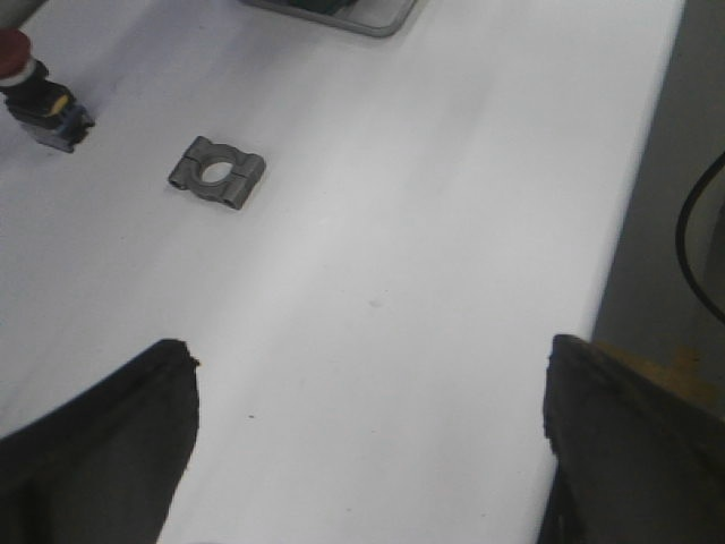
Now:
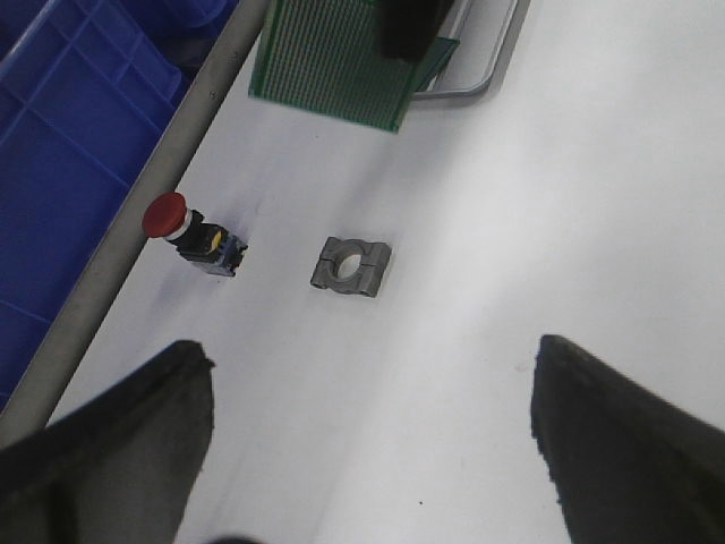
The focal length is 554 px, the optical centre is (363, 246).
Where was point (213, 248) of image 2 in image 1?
[54, 112]
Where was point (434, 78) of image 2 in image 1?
[342, 8]
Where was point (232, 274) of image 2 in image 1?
[70, 150]
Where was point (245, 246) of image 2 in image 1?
[92, 123]
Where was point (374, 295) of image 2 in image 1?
[239, 207]
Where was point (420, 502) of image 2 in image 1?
[251, 416]
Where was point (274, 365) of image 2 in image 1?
[107, 259]
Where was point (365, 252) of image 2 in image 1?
[238, 161]
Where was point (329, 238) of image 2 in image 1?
[198, 137]
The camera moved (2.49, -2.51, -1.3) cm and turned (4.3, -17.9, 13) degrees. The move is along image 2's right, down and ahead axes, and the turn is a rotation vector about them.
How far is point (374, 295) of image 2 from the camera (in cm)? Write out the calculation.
Match in image 1: (239, 207)
Lens distortion: small
With the camera's turn undone = (239, 207) rotated by (-4.3, 17.9, -13) degrees = (412, 258)
Disparity in x = 412 - 374 = 38 px
Pixels from centre = 412 - 363 = 49 px
Depth = (focal length · move right - pixels from centre · move ahead) / disparity = (554 · 2.49 - 49 · (-1.3)) / 38 = (1379.46 - (-63.7)) / 38 = 1443.16 / 38 = 38.0 cm
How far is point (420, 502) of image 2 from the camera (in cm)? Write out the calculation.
Match in image 1: (251, 416)
Lens distortion: small
With the camera's turn undone = (251, 416) rotated by (-4.3, 17.9, -13) degrees = (471, 464)
Disparity in x = 471 - 420 = 51 px
Pixels from centre = 471 - 363 = 108 px
Depth = (focal length · move right - pixels from centre · move ahead) / disparity = (554 · 2.49 - 108 · (-1.3)) / 51 = (1379.46 - (-140.4)) / 51 = 1519.86 / 51 = 29.8 cm
